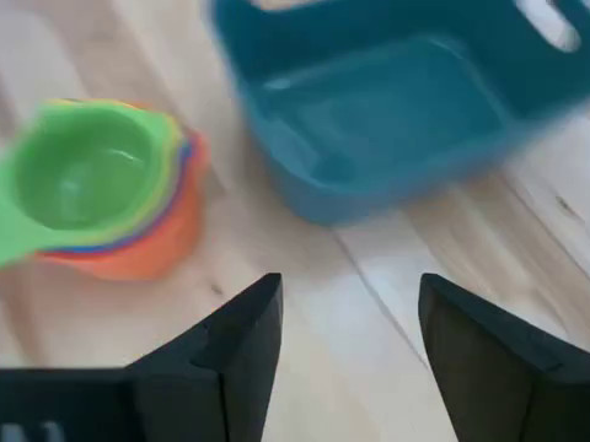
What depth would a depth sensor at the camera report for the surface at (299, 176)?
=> Close to 160 mm.
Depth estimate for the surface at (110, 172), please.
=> Maybe 196 mm.
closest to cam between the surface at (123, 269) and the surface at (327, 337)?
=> The surface at (123, 269) is nearer.
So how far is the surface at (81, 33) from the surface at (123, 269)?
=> I'd say 193 mm.
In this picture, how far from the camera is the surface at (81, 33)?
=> 281 mm.
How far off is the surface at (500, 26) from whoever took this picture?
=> 265 mm.
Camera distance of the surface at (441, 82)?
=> Somewhere near 275 mm.
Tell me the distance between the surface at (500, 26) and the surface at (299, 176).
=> Approximately 208 mm.
